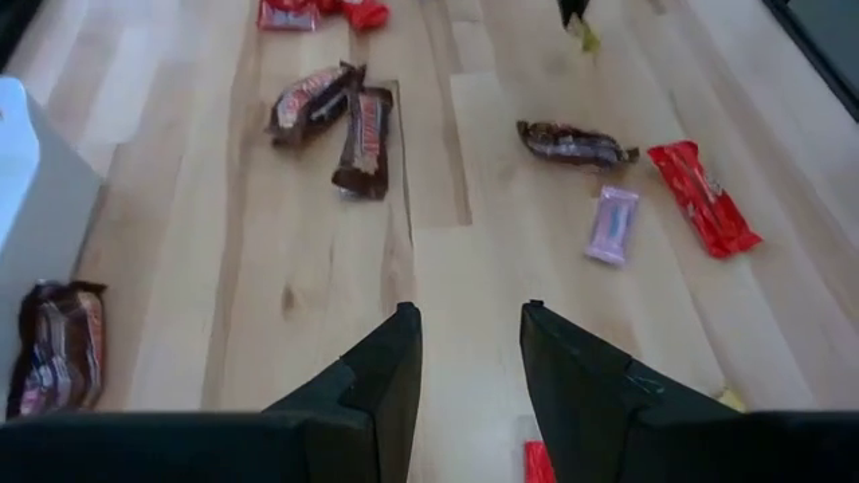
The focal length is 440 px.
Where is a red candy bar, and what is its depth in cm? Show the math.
Position in the image: (714, 215)
Edges: (665, 144), (738, 251)
Span in the image = sqrt((738 - 665)**2 + (251 - 144)**2) = 130 px
Real span ~ 8.7 cm
Distance = focal length * real span / span in the image = 440 * 8.7 / 130 = 29.4 cm
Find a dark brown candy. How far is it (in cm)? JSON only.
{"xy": [359, 176], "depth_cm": 30.6}
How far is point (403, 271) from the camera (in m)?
0.288
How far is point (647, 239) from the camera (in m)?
0.296
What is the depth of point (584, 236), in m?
0.298
